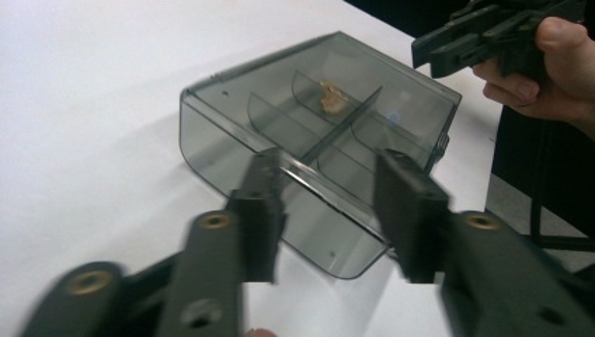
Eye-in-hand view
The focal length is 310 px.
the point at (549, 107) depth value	0.299 meters.
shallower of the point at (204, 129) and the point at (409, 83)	The point at (204, 129).
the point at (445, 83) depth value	0.415 meters.
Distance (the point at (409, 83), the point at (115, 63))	0.236 meters.
